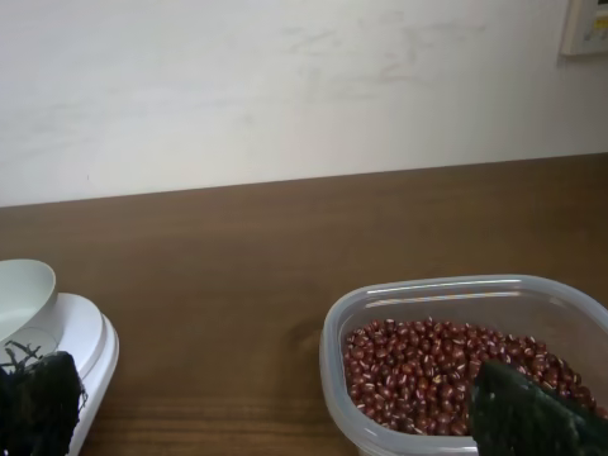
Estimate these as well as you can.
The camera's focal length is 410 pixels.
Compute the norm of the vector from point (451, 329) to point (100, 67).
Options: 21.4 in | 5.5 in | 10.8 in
21.4 in
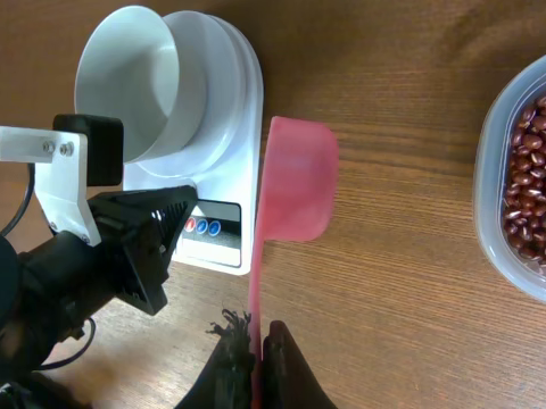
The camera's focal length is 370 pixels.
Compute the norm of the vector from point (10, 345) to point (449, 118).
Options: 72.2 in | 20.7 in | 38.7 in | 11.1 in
11.1 in
